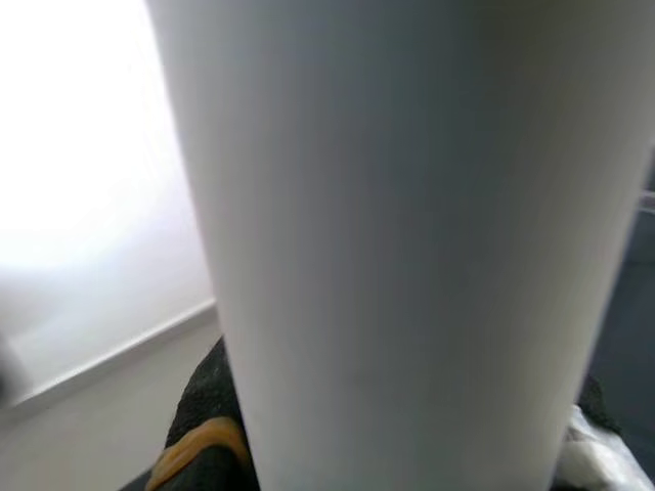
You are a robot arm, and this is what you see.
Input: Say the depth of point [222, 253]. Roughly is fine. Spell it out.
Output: sixty-one millimetres
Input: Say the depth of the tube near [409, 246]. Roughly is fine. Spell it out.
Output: fifty millimetres
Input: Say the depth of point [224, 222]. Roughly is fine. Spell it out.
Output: fifty-eight millimetres
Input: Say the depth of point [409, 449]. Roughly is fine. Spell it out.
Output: sixty-three millimetres
